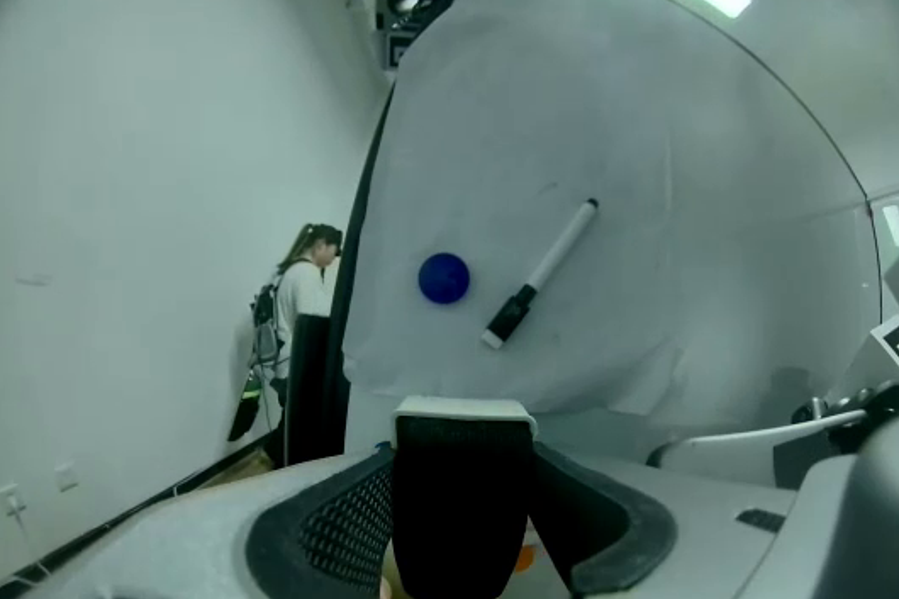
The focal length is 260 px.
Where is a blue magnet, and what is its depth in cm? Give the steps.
Pixel: (445, 279)
Endpoints: (418, 279), (469, 279)
Apparent size = 469 - 418 = 51 px
Physical size ≈ 2.9 cm
Depth = focal length × physical size / apparent size = 260 × 2.9 / 51 = 14.8 cm
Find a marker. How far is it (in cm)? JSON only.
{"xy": [543, 272], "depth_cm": 14.4}
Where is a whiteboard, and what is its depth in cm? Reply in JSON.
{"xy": [633, 173], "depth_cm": 14.4}
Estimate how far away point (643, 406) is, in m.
0.144
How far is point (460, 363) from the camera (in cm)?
15.0
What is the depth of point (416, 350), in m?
0.149
